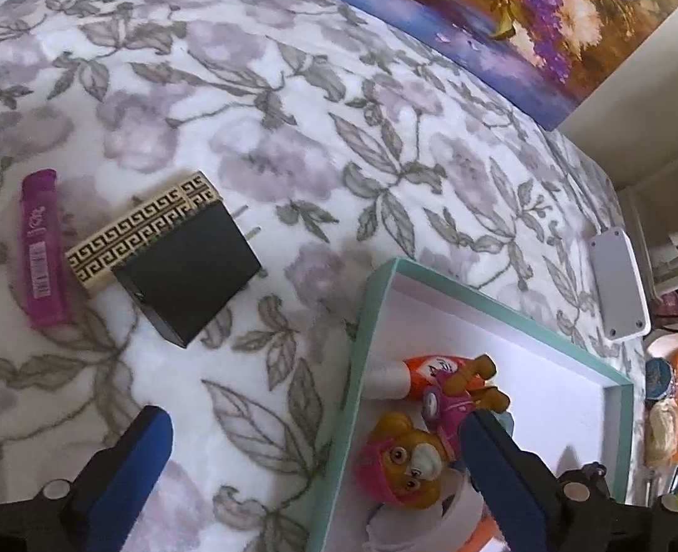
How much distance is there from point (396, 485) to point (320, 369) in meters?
0.069

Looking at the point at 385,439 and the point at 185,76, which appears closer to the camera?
the point at 385,439

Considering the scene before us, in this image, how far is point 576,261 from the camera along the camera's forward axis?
33.9cm

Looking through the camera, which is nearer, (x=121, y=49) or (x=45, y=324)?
(x=45, y=324)

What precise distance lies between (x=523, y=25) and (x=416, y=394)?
39.3 cm

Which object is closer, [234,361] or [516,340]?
[234,361]

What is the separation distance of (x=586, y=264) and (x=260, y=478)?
37.6 cm

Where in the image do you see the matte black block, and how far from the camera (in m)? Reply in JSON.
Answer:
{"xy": [188, 276], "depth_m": 0.143}

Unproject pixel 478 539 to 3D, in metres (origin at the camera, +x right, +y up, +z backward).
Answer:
(0.080, -0.142, -0.164)

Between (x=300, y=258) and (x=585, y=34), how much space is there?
16.20 inches

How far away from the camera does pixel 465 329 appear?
0.770 ft

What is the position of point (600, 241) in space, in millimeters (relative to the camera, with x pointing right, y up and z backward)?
(292, 43, -355)

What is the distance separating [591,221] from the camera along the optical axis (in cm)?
39.1

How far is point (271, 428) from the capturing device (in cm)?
16.7

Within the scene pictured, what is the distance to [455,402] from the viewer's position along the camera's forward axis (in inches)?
6.50

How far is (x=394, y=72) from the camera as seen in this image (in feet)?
0.991

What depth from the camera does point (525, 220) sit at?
31.5cm

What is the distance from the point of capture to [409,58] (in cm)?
33.1
